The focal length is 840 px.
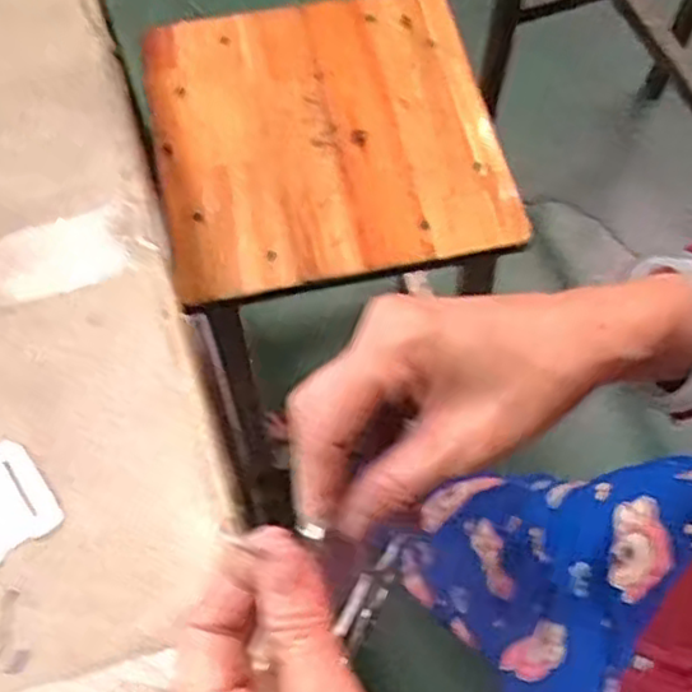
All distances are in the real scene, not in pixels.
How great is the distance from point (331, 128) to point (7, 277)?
33.9cm

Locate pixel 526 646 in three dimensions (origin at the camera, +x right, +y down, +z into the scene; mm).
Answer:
(122, 200, 562)

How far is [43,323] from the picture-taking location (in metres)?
0.475

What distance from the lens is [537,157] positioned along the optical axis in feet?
5.017

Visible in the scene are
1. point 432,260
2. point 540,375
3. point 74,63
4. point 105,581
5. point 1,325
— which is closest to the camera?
point 540,375

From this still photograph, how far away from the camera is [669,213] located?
139.0 centimetres

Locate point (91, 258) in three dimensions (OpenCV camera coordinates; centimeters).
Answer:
(-14.5, -5.1, 48.8)

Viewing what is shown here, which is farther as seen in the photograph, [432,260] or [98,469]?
[432,260]

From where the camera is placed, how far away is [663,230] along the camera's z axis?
1.380 metres

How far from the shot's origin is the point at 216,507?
1.419ft

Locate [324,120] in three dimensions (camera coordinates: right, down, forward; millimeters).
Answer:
(-18, -200, 737)

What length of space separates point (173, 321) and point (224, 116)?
1.025ft

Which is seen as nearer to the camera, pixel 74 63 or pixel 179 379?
pixel 179 379

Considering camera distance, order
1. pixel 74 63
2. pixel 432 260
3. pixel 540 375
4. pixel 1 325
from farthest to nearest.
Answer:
pixel 432 260
pixel 74 63
pixel 1 325
pixel 540 375

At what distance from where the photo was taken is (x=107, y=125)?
0.519m

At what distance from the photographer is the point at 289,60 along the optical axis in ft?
2.455

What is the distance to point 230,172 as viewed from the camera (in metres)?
0.699

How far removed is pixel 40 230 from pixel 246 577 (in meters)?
0.309

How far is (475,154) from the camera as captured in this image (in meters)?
0.711

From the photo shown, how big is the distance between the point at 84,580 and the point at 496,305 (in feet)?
0.845

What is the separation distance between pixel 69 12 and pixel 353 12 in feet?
1.009

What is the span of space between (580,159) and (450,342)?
135.6 cm

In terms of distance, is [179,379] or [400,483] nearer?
[400,483]
